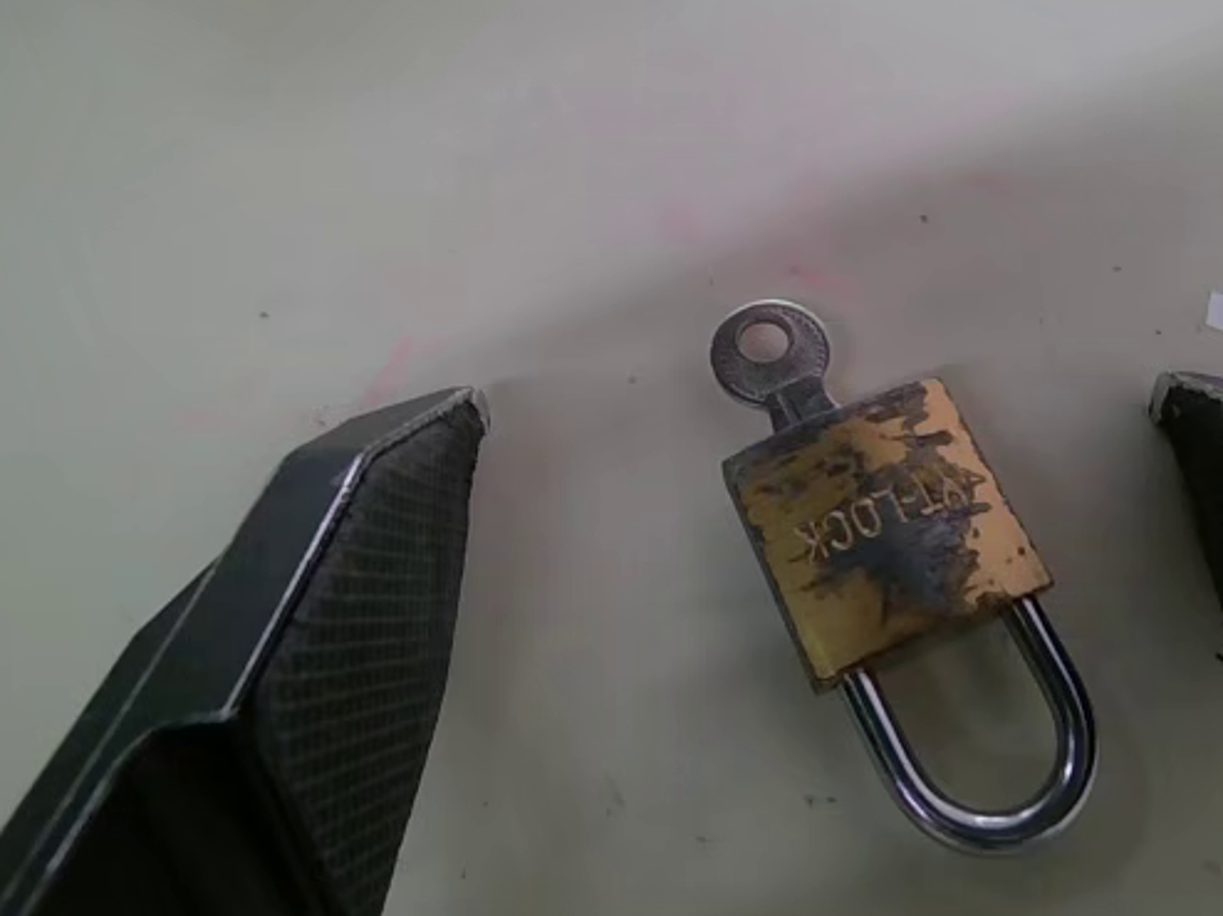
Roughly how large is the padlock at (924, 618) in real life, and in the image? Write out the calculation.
Actual span ≈ 5.7 cm
Edge pixels: (788, 304), (1023, 844)
Apparent span = √((1023 − 788)² + (844 − 304)²) = 589 px
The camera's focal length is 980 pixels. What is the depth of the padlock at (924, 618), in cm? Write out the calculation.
Depth = focal length × actual span / apparent span = 980 × 5.7 / 589 = 9.5 cm
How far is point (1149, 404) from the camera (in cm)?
10.3
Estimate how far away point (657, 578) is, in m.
0.099
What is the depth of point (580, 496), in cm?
10.3
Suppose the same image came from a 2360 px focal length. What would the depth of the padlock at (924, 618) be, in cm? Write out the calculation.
Depth = focal length × actual span / apparent span = 2360 × 5.7 / 589 = 22.8 cm
